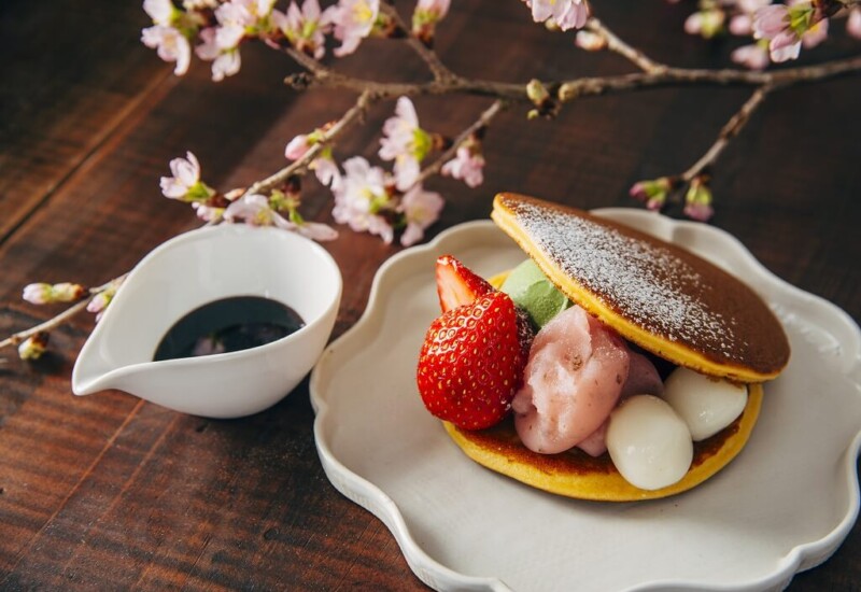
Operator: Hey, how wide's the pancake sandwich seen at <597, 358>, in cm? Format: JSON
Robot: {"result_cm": 10.1}
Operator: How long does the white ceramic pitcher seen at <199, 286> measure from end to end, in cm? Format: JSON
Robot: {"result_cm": 8.8}
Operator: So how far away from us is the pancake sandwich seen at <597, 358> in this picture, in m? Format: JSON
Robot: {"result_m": 0.442}
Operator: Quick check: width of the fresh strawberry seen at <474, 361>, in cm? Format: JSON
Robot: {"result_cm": 3.0}
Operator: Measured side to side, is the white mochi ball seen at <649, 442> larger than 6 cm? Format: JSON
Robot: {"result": false}
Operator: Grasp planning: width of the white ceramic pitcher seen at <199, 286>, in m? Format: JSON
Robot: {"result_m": 0.059}
